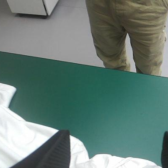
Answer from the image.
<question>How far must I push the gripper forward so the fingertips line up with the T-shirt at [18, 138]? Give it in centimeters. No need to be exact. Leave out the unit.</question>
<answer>29</answer>
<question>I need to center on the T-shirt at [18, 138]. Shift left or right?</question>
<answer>left</answer>
